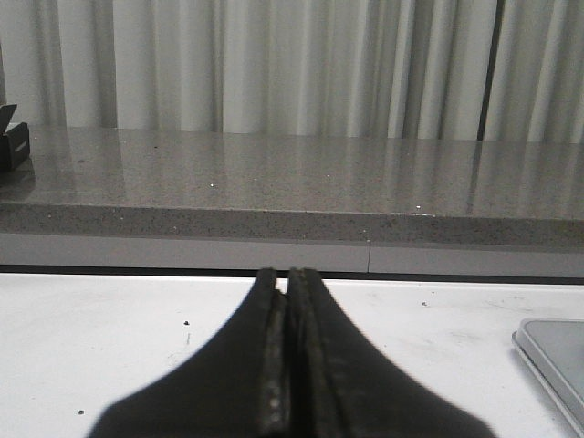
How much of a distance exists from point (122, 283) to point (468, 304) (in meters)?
0.430

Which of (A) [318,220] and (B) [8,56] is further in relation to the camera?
(B) [8,56]

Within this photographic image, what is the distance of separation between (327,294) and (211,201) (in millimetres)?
507

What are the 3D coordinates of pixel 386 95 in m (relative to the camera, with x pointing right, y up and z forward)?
(0.244, 0.269, 1.167)

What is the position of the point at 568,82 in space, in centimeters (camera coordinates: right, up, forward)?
(71.4, 30.1, 116.7)

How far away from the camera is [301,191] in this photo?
0.663 m

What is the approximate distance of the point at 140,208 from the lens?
569 mm

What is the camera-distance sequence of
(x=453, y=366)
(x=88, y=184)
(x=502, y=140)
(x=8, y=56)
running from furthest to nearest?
(x=502, y=140) > (x=8, y=56) > (x=88, y=184) > (x=453, y=366)

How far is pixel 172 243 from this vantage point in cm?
58.7

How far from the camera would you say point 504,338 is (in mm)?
481

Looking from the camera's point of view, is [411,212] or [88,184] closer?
[411,212]

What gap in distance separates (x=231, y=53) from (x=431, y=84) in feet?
1.671

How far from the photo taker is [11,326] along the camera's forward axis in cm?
46.9

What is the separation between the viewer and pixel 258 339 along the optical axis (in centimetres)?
8.2

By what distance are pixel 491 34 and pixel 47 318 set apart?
1106 mm

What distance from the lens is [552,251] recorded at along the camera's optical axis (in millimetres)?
591

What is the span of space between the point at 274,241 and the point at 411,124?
0.741 meters

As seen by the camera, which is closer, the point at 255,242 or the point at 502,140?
the point at 255,242

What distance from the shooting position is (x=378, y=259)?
1.981 ft

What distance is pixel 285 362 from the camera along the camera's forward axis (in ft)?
0.295

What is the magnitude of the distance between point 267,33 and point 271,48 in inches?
1.50

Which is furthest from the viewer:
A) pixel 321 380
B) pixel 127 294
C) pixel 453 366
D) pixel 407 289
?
pixel 407 289

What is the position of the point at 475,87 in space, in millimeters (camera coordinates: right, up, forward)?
(466, 284, 1147)
